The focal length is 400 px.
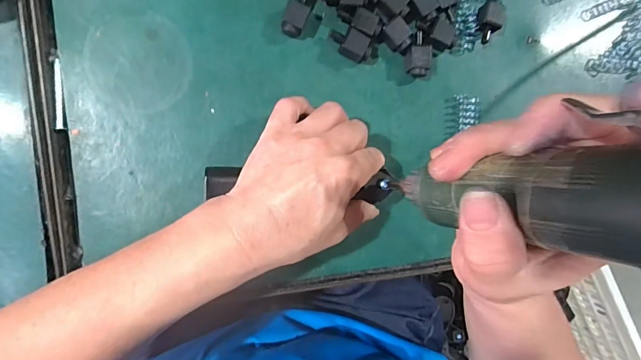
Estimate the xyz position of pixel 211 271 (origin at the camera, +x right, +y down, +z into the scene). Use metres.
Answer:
(-0.065, 0.055, 0.241)

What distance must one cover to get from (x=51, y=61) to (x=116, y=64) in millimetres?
47

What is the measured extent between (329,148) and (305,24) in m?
0.137

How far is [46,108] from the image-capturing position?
1.029 feet

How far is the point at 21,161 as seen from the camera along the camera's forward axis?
1.027ft

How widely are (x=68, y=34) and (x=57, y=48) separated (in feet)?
0.045

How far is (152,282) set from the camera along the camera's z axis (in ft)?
0.778

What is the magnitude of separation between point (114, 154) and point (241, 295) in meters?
0.155

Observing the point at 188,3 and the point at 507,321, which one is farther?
the point at 188,3

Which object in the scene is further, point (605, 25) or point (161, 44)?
point (605, 25)

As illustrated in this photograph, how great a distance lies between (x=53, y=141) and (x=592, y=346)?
3.879 feet

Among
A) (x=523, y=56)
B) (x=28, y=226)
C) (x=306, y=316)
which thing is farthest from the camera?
(x=306, y=316)

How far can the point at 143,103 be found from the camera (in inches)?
13.03

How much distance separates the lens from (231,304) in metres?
0.456

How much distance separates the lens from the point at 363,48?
0.331 meters

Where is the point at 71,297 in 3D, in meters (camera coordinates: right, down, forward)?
(-0.143, 0.068, 0.234)

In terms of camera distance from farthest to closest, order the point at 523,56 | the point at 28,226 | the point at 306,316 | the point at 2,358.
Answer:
the point at 306,316 > the point at 523,56 > the point at 28,226 > the point at 2,358

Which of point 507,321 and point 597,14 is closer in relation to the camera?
point 507,321

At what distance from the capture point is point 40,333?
225 mm

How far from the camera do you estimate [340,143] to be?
27.2 cm

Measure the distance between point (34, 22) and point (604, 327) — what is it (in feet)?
3.750

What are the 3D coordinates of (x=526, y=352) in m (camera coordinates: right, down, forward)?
(0.127, 0.107, 0.243)

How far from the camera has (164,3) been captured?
329mm
